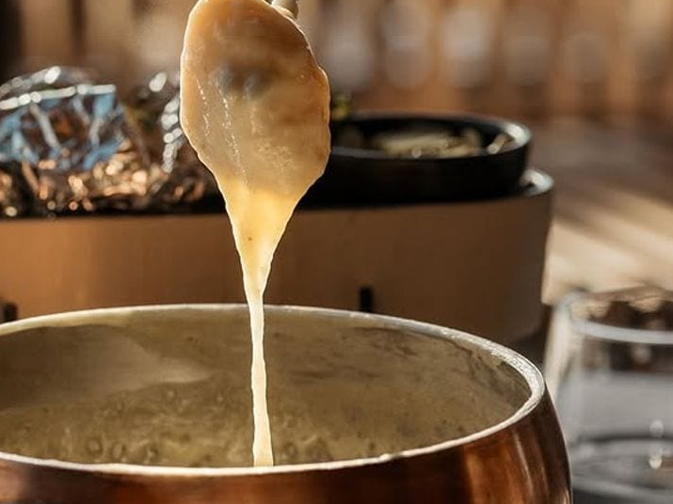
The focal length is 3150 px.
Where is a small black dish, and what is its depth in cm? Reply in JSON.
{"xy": [419, 173], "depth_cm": 122.3}
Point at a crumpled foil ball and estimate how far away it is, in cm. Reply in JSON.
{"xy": [76, 148], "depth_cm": 119.9}
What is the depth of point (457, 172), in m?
1.23
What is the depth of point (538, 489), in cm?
88.0
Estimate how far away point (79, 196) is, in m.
1.20
